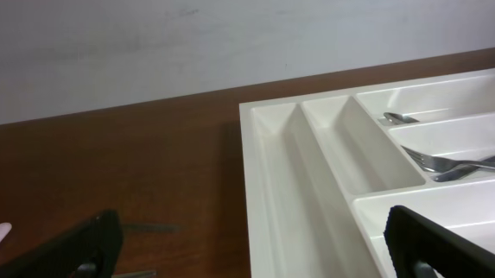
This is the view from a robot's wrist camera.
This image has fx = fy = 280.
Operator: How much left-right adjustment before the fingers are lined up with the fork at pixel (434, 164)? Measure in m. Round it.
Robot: The lateral offset of the fork at pixel (434, 164) from the gripper fingertips is 0.22 m right.
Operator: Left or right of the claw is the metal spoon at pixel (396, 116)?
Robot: To grasp the metal spoon at pixel (396, 116), the jaws have to slide right.
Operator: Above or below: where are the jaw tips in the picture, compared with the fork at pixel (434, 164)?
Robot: The jaw tips appear below the fork at pixel (434, 164) in the picture.
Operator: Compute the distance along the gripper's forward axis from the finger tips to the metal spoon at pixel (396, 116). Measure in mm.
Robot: Along where the gripper points, the separation between its tips and the metal spoon at pixel (396, 116) is 331 mm.
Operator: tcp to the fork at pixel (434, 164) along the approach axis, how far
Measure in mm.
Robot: The gripper's remaining advance to be level with the fork at pixel (434, 164) is 213 mm.
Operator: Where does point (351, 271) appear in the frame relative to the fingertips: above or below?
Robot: In the frame, point (351, 271) is below the fingertips.
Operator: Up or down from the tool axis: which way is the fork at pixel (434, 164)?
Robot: To aim directly at the fork at pixel (434, 164), the end effector must shift, in its own frame, down.
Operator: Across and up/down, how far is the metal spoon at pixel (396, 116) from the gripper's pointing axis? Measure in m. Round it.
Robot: The in-plane displacement from the gripper axis to the metal spoon at pixel (396, 116) amounts to 0.22 m right and 0.11 m down.
